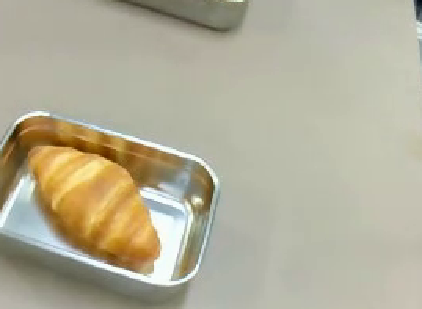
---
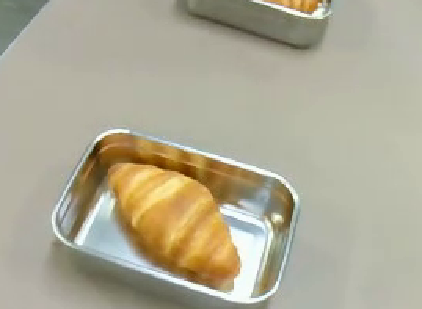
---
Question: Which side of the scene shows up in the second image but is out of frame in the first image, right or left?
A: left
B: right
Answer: A

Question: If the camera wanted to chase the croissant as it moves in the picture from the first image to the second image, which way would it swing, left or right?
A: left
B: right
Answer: B

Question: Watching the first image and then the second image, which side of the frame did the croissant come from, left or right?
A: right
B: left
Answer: B

